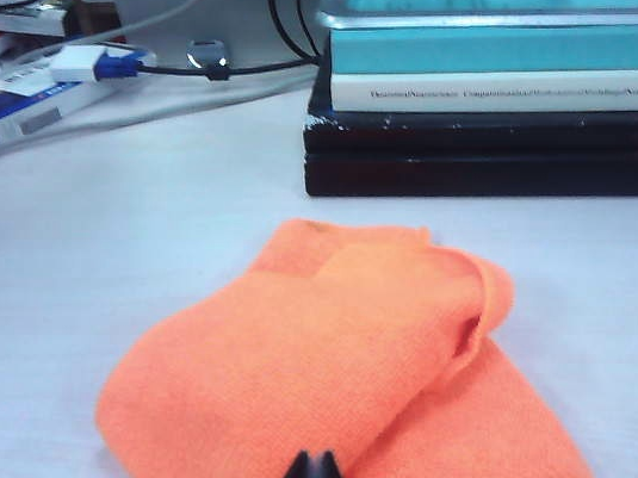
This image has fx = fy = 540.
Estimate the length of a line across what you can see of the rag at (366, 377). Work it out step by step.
Real size ≈ 17.1 cm
Opposite edges: (110, 377), (522, 377)
Apparent size = 522 - 110 = 412 px
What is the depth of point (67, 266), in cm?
32.8
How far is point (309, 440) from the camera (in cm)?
18.1
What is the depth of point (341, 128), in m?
0.365
